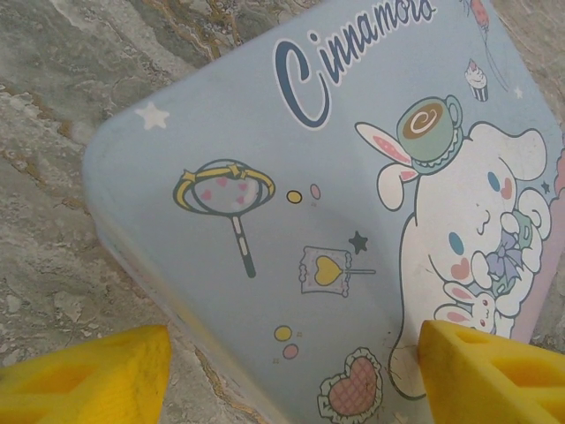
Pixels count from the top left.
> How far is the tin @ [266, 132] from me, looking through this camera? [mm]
81 mm.
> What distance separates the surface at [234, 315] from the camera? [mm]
72 mm.
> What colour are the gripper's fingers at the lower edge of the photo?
The gripper's fingers are yellow.
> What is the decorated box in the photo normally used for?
Storing small items
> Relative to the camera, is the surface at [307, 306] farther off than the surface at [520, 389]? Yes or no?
Yes.
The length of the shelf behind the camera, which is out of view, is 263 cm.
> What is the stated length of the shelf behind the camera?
263 cm
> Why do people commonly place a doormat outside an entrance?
People commonly place a doormat there so that visitors can wipe dirt and moisture from their shoes before entering.
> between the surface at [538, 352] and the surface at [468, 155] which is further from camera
The surface at [468, 155].
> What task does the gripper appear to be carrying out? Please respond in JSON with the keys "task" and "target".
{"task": "approaching an object, possibly to grasp it", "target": "decorated box"}
